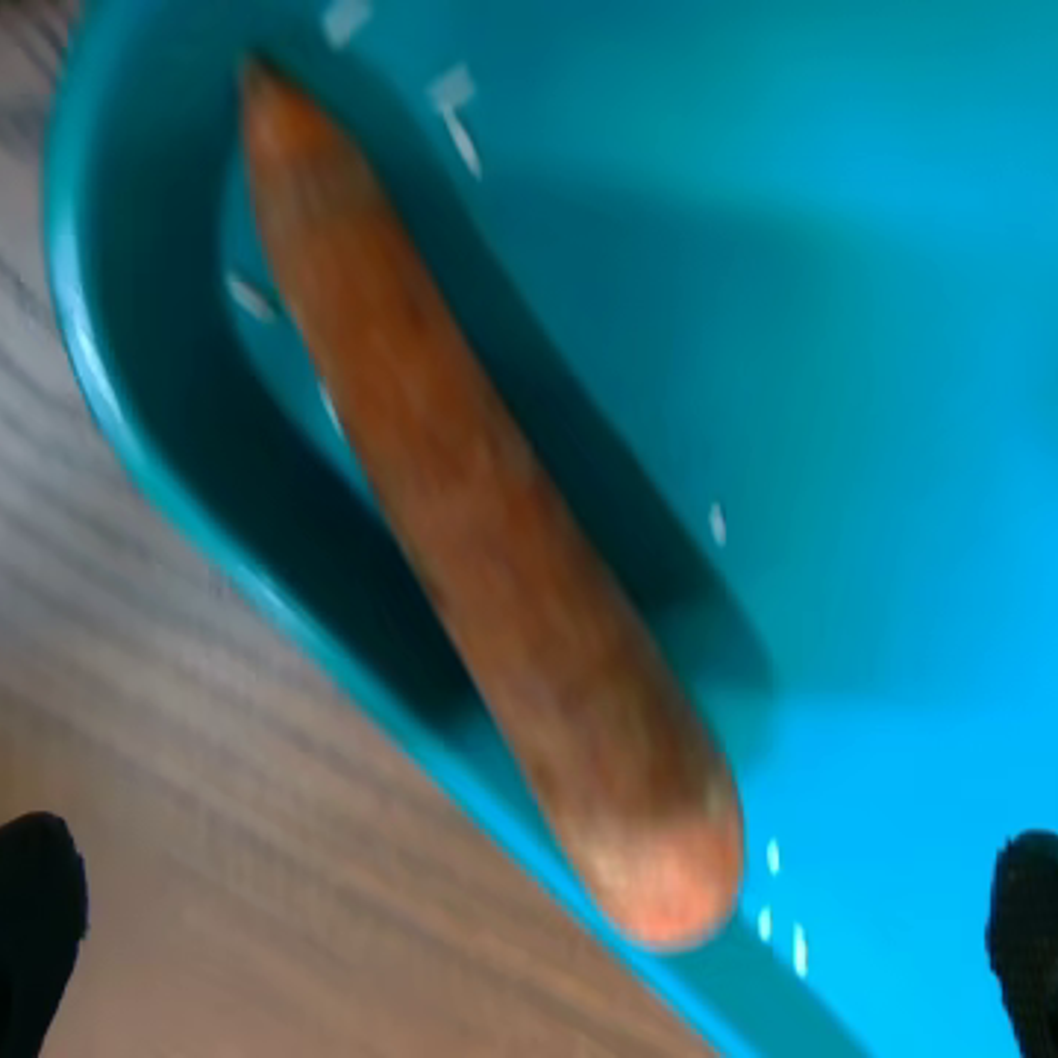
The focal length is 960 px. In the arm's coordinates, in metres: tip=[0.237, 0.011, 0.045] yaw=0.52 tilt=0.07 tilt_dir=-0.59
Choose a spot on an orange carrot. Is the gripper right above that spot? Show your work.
Orange carrot: at (601, 724)
Where the gripper would land: (527, 684)
Offset right in the picture ≈ 0.010 m
Offset up in the picture ≈ -0.005 m
Picture right, in the arm's axes = (cos(yaw), sin(yaw)) = (cos(0.52), sin(0.52)) = (0.868, 0.497)
Picture up, in the arm's axes = (-sin(yaw), cos(yaw)) = (-0.497, 0.868)
Move = offset right × picture right + offset up × picture up = 0.010 × (0.868, 0.497) + (-0.005) × (-0.497, 0.868) = (0.011, 0.001) m
Target = tip + move = (0.237, 0.011) + (0.011, 0.001) = (0.248, 0.012) m
Length of the move = √(0.011² + 0.001²) = 0.011 m
Lined up (within 0.02 m)? 0.011 < 0.02, so yes
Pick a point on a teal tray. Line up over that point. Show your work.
Teal tray: at (965, 292)
Where the gripper would land: (527, 684)
Offset right in the picture ≈ 0.055 m
Offset up in the picture ≈ 0.044 m
Picture right, in the arm's axes = (cos(yaw), sin(yaw)) = (cos(0.52), sin(0.52)) = (0.868, 0.497)
Picture up, in the arm's axes = (-sin(yaw), cos(yaw)) = (-0.497, 0.868)
Move = offset right × picture right + offset up × picture up = 0.055 × (0.868, 0.497) + 0.044 × (-0.497, 0.868) = (0.026, 0.066) m
Target = tip + move = (0.237, 0.011) + (0.026, 0.066) = (0.263, 0.077) m
Length of the move = √(0.026² + 0.066²) = 0.071 m
Lined up already (within 0.02 m)? 0.071 ≥ 0.02, so no
